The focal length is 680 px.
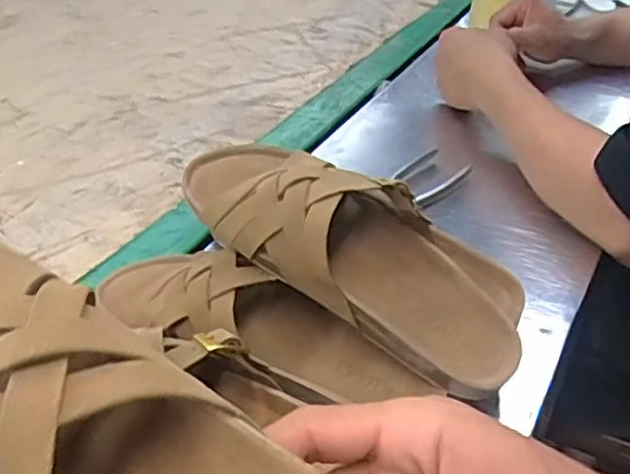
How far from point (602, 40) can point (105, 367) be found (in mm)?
785

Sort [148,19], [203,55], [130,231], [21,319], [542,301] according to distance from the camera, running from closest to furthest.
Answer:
[21,319], [542,301], [130,231], [203,55], [148,19]

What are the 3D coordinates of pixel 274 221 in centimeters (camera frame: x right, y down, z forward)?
(-2.7, -1.1, 45.2)

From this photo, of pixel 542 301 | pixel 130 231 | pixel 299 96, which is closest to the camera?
pixel 542 301

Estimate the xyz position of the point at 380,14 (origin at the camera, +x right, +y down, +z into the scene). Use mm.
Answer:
(98, -334, 1016)

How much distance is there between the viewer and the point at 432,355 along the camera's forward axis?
17.57 inches

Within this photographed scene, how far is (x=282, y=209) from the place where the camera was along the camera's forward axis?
44.9 centimetres

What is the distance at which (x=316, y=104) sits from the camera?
0.800 meters

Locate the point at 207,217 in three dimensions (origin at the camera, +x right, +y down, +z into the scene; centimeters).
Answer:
(-7.8, -1.4, 48.6)

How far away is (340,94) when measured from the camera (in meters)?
0.817

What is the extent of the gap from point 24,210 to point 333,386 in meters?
0.349

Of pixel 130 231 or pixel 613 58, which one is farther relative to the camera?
pixel 613 58

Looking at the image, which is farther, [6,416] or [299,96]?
[299,96]

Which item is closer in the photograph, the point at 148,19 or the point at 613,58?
the point at 613,58

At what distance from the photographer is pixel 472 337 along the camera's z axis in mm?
459

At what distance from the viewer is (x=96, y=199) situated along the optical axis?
643 mm

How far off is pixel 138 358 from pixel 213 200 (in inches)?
10.93

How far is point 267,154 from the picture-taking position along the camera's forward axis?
0.524 metres

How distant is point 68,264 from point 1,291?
0.347m

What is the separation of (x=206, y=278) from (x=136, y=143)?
0.301 metres

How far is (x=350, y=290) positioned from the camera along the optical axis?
1.501 feet

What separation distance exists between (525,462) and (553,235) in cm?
41.0

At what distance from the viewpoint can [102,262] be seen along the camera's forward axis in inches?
22.44
